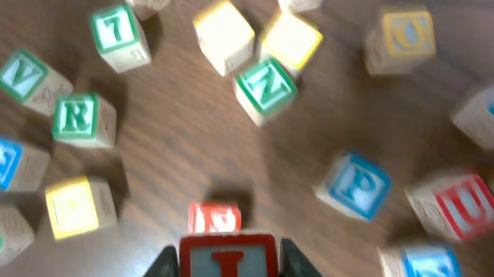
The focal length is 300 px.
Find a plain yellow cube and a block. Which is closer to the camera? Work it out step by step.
Plain yellow cube: at (291, 40), depth ≈ 19.0 cm
Block: at (228, 264), depth ≈ 8.4 cm
Comparison: 8.4 < 19.0
Closer: block
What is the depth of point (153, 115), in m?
0.222
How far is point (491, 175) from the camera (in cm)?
20.1
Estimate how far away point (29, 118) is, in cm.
22.8
